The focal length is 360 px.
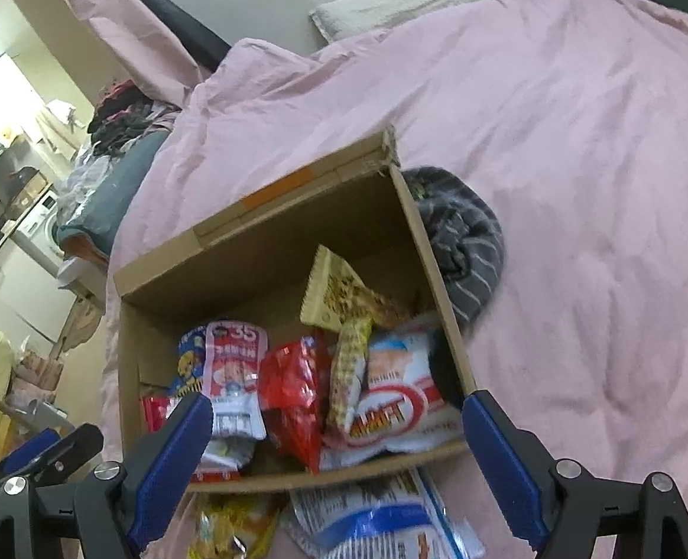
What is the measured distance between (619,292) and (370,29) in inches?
51.55

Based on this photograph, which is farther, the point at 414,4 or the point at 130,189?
the point at 414,4

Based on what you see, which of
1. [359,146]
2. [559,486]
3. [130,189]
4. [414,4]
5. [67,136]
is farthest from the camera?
[67,136]

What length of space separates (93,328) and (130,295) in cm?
209.5

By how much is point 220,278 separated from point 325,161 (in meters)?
0.19

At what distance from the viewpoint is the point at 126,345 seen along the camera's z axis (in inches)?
11.46

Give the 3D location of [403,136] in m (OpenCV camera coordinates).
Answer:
(0.093, -0.223, 0.533)

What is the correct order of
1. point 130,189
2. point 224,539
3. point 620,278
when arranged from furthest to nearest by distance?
1. point 130,189
2. point 620,278
3. point 224,539

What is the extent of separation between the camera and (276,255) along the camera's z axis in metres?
0.30

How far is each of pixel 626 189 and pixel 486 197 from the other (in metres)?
0.16

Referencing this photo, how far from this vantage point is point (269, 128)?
791mm

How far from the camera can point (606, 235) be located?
0.27 meters

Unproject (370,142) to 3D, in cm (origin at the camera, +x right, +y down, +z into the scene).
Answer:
(3.1, -15.7, 39.6)

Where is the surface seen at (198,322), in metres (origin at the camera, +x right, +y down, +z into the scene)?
(-0.162, 0.047, 0.381)

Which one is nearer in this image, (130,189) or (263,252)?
(263,252)

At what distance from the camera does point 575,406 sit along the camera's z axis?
208 mm

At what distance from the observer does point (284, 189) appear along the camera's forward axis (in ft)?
1.41

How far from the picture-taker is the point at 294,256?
1.021ft

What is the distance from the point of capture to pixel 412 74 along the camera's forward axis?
2.249ft

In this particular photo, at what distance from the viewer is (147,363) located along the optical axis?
12.15 inches

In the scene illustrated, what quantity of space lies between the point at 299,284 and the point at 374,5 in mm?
1383

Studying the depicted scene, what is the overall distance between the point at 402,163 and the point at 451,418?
1.225 ft

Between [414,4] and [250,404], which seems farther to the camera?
[414,4]
